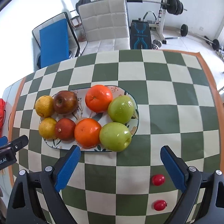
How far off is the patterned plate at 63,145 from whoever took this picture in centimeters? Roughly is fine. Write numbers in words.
Twenty-three centimetres.
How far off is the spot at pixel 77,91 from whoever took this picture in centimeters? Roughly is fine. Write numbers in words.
Twenty-seven centimetres.
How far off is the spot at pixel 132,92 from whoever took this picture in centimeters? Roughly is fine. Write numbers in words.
Twenty-seven centimetres.
